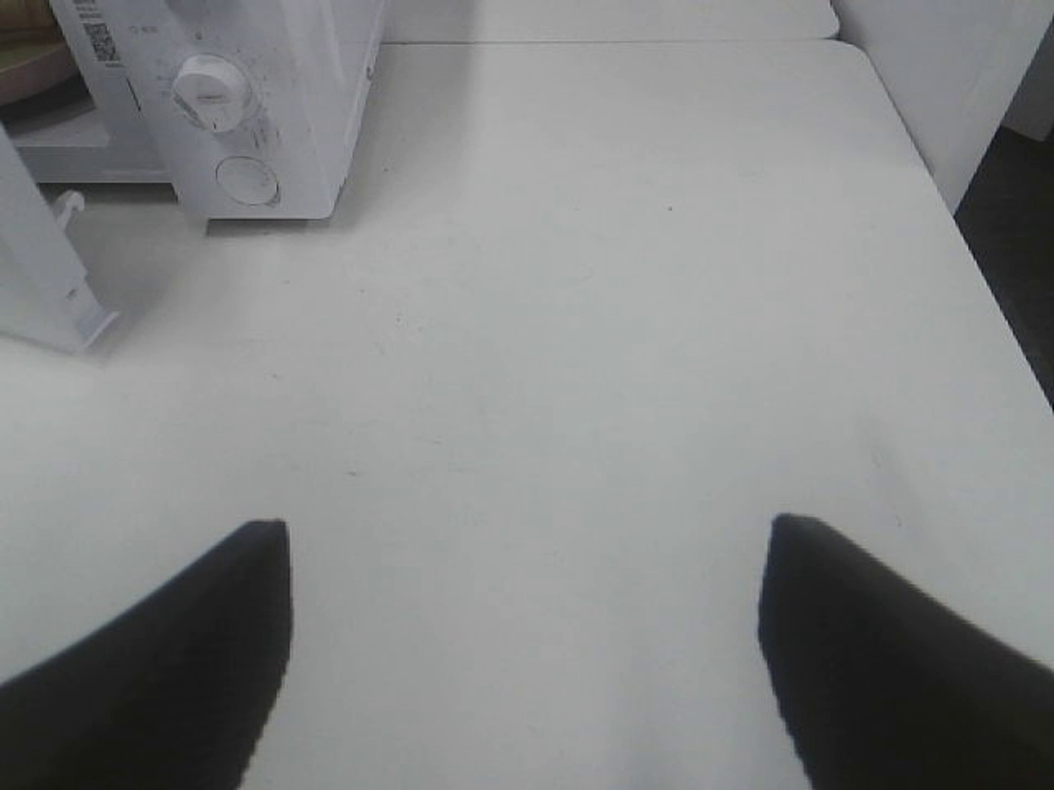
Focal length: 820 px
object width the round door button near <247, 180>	3.5 centimetres.
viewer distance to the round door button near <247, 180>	49.4 centimetres.
